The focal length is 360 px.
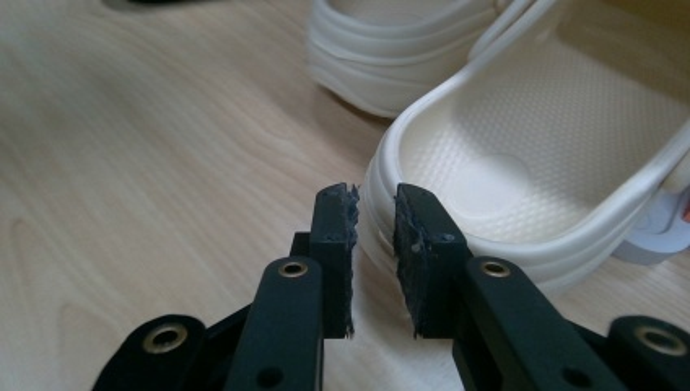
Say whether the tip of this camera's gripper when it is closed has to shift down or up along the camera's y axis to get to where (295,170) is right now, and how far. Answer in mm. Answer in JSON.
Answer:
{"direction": "up", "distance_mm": 20}

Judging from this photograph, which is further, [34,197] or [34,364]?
[34,197]

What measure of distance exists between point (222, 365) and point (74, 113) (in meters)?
0.226

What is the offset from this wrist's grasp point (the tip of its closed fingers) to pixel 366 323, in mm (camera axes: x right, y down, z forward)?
(1, 47, 36)

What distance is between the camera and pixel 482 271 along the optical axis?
0.069m

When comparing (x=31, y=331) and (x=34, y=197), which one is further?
(x=34, y=197)

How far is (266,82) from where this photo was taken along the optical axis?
0.773 feet

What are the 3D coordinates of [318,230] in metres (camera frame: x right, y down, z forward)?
(-0.006, 0.008, 0.080)

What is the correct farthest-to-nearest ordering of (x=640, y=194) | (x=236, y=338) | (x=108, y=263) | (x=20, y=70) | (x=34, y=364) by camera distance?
(x=20, y=70) > (x=108, y=263) > (x=34, y=364) > (x=640, y=194) > (x=236, y=338)

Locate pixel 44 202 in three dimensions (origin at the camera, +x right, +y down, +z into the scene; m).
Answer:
(-0.153, 0.004, 0.179)

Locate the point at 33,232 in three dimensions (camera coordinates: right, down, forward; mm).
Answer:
(-150, 18, 170)

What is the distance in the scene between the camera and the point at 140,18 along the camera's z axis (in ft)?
0.909

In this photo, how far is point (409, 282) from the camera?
8.6cm

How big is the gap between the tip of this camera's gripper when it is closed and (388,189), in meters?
0.012

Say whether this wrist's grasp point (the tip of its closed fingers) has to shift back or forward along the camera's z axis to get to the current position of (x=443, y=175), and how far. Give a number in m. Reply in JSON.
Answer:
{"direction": "forward", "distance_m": 0.041}

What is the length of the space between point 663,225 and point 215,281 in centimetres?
20.9

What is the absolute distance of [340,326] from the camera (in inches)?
3.03

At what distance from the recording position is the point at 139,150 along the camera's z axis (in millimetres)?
200

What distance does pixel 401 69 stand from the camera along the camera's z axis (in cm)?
17.2

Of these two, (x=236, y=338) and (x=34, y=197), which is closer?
(x=236, y=338)

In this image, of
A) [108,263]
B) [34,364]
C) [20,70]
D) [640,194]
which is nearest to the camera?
[640,194]

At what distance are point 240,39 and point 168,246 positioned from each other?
17.0 cm

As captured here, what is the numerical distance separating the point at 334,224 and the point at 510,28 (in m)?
0.139

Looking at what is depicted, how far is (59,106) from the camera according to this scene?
0.219 metres

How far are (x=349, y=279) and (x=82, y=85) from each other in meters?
0.248

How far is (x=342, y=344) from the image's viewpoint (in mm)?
143

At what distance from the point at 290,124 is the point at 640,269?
0.193 m
